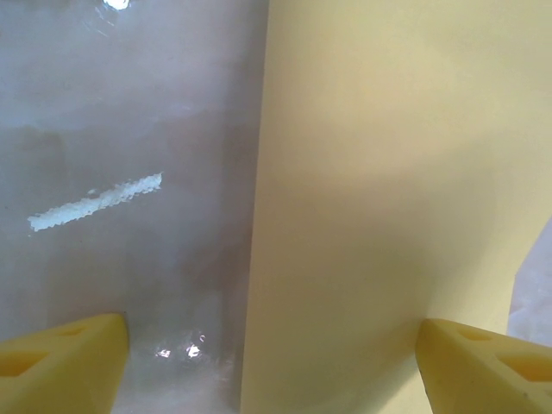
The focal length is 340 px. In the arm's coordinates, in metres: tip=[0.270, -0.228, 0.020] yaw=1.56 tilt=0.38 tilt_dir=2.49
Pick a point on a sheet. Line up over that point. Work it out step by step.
Sheet: at (389, 190)
Going straight down, the gripper lands at: (268, 322)
Error right in the picture ≈ 0.036 m
Error up in the picture ≈ 0.039 m
Picture right, in the arm's axes = (cos(yaw), sin(yaw)) = (cos(1.56), sin(1.56)) = (0.011, 1.000)
Picture up, in the arm's axes = (-sin(yaw), cos(yaw)) = (-1.000, 0.011)
Move = error right × picture right + error up × picture up = 0.036 × (0.011, 1.000) + 0.039 × (-1.000, 0.011) = (-0.039, 0.036) m
Target = tip + move = (0.270, -0.228) + (-0.039, 0.036) = (0.231, -0.192) m
Length of the move = √((-0.039)² + 0.036²) = 0.053 m
Already lined up (within 0.02 m)? 0.053 ≥ 0.02, so no
